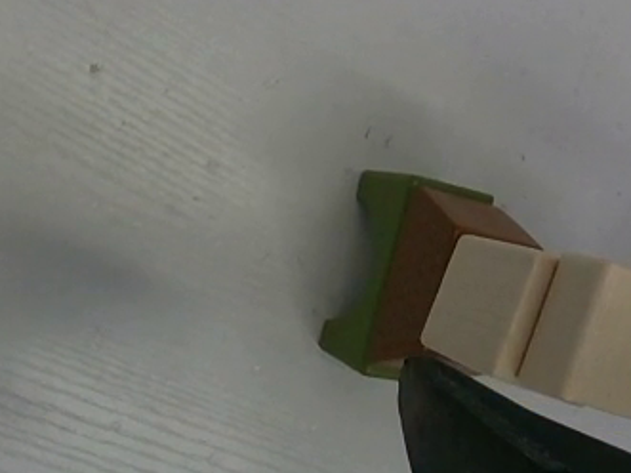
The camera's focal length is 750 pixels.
If someone wants to set a spoon beside the brownish cube at (441,220) on the side opposite the gripper, which side, right or left, in the camera's view should they use?
=> Right
Starting at the brownish cube at (441,220) in the picture, which horizontal direction leads toward the smooth tan cube at (614,330), right or left?
=> Right
